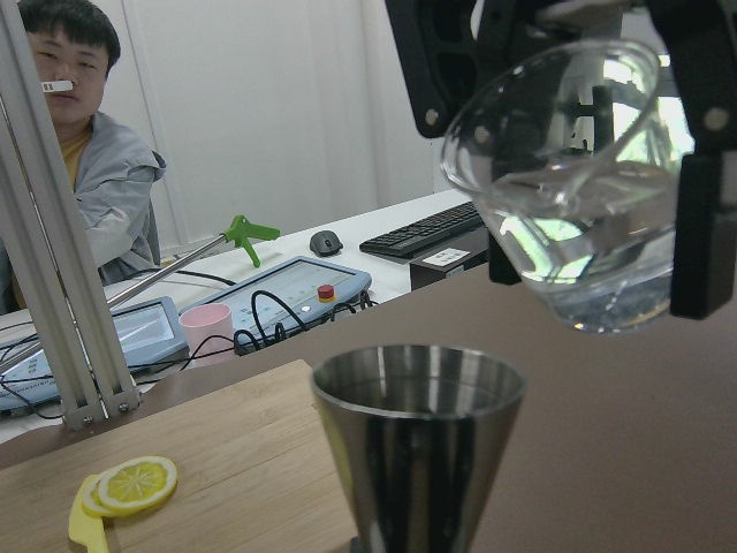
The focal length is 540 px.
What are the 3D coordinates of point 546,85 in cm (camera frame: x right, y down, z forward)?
(4.7, -5.2, 14.3)

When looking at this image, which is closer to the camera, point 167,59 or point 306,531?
point 306,531

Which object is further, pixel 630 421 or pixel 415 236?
pixel 415 236

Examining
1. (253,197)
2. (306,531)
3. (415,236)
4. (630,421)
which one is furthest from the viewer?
(253,197)

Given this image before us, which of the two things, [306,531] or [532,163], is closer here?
[532,163]

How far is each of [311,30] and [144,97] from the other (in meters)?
0.853

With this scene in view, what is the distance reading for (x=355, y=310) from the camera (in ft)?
2.693

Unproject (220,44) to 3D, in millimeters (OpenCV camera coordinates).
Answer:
(-660, -1044, 2375)

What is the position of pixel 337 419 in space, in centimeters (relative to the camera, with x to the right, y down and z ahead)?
(-0.7, 3.0, 11.3)

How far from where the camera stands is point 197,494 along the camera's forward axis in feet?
1.338

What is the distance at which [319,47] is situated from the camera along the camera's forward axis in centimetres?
256.4

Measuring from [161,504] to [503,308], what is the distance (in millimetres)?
452

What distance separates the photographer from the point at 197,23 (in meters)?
2.298

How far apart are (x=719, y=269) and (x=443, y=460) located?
8.8 centimetres

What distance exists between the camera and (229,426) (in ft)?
1.583

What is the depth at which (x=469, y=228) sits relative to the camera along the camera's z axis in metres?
1.269

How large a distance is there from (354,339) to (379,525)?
523mm

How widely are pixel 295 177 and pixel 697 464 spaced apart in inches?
98.95

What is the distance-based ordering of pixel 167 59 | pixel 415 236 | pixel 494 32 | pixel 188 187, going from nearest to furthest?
1. pixel 494 32
2. pixel 415 236
3. pixel 167 59
4. pixel 188 187

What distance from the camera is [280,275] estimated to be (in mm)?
1059

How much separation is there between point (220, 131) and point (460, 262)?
1.876 meters

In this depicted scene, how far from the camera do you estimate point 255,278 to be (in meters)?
1.053

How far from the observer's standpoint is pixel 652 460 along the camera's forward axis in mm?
420
